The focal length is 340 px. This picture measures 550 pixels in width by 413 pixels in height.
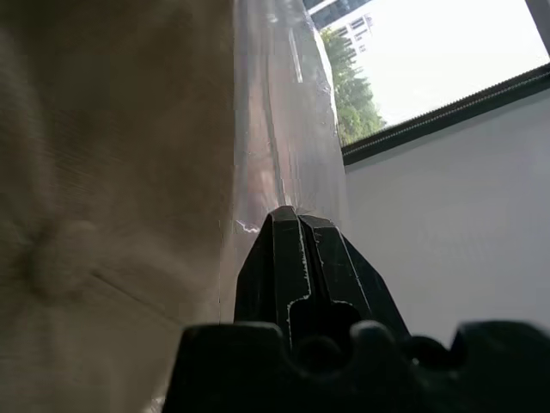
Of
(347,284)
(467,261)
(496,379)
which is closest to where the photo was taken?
(496,379)

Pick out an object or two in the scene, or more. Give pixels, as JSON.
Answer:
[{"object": "clear plastic bag", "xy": [284, 103]}]

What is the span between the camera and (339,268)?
0.230ft

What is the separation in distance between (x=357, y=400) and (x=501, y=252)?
0.641m

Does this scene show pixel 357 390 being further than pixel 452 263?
No

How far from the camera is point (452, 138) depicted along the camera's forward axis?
2.110 ft

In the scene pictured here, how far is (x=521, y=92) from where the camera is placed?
59.1cm

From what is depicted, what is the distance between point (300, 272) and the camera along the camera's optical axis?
69mm

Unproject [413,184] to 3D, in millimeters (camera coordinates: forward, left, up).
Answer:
(652, -272, 42)

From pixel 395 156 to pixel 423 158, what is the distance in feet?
0.168

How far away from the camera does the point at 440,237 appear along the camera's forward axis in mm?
609

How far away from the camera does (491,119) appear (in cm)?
62.0

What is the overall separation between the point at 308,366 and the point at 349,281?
0.065 ft

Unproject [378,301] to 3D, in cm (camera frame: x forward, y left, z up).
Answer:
(6.4, -2.0, -1.8)

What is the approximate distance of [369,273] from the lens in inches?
2.77

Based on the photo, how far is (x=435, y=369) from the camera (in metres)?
0.051

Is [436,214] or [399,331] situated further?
[436,214]
